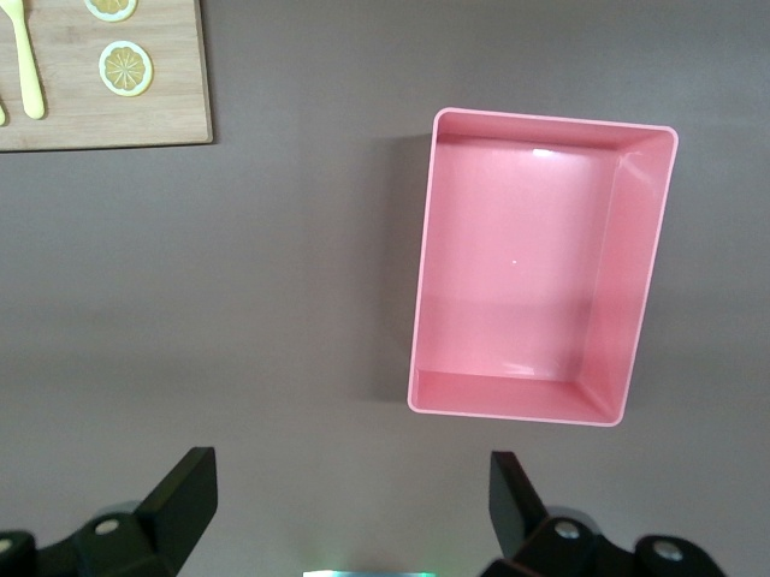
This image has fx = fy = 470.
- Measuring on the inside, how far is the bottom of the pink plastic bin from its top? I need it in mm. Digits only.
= 97
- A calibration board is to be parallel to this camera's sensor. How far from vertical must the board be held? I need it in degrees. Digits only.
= 78
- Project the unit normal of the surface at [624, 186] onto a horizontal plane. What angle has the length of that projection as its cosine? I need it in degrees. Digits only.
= 4
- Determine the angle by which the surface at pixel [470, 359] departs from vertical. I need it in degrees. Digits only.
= 90
